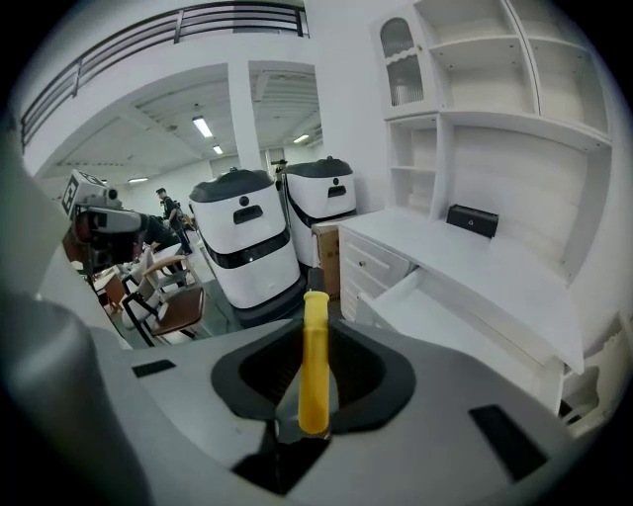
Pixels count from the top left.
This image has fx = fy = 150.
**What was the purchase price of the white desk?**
The purchase price of the desk cannot be determined from the photo.

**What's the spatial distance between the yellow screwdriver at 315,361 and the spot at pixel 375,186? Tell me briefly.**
Approximately 50.2 inches.

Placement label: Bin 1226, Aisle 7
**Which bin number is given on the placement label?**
The placement label gives bin number 1226.

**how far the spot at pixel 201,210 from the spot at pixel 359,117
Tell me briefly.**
approx 52.1 inches

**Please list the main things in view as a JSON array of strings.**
["yellow-handled object", "white desk with drawers", "white shelving unit", "black box", "white and black machines", "chair", "person", "ceiling lights", "black railing"]

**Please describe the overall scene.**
The photo shows a bright indoor space with white walls, seen through a wide-angle lens. A white desk with an open drawer and shelving above it stands on the right, while two large white and black machines stand near the centre. Chairs and a person are visible in the background on the left, and an object with a yellow handle is in the foreground.

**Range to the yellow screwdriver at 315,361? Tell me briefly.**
About 3.8 inches from the camera.

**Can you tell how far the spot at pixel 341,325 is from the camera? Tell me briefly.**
Somewhere near 3.8 inches.

